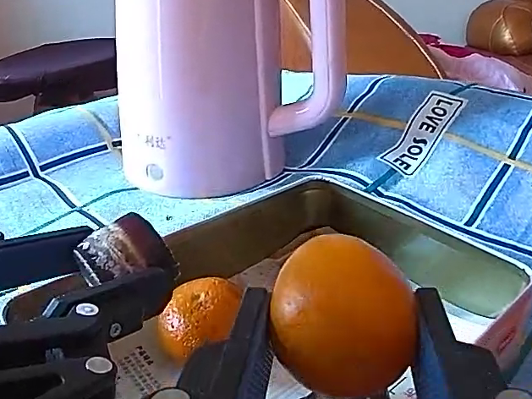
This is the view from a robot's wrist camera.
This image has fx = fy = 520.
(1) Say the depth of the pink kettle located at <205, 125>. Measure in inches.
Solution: 14.6 in
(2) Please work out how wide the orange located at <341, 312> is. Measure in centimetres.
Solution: 3.1 cm
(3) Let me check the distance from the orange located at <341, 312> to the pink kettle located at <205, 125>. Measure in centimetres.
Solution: 29.2 cm
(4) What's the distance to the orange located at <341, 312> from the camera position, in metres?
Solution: 0.103 m
